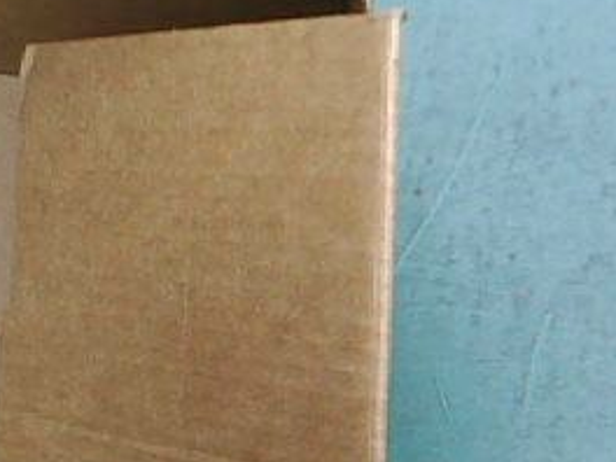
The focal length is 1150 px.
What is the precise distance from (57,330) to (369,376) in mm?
77

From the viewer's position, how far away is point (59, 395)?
0.772 feet

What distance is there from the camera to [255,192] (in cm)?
20.6

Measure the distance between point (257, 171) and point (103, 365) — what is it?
5.3 centimetres

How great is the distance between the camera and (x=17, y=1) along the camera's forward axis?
26.4 centimetres

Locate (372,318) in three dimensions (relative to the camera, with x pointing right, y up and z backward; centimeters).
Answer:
(1.1, -1.4, -19.0)

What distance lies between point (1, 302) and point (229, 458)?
13.1 cm

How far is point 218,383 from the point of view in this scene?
0.685 ft

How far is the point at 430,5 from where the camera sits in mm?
322

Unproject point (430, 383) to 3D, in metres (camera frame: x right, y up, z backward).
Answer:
(0.033, -0.041, -0.315)

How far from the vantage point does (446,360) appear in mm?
315

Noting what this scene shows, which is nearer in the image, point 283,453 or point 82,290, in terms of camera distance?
point 283,453

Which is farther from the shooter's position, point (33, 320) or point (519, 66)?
point (519, 66)

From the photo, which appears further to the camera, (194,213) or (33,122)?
(33,122)

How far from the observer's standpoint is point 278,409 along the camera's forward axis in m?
0.201

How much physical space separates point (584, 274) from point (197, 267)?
14.1 cm

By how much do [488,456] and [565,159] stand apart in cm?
8.4

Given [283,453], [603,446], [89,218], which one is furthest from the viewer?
[603,446]

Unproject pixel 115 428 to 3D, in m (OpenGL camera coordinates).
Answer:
(-0.037, -0.038, -0.225)

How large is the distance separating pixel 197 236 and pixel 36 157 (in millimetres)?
50

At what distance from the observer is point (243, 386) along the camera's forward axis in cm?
20.5

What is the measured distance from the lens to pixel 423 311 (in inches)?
12.45

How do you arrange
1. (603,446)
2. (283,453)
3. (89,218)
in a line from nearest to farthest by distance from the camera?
(283,453) → (89,218) → (603,446)
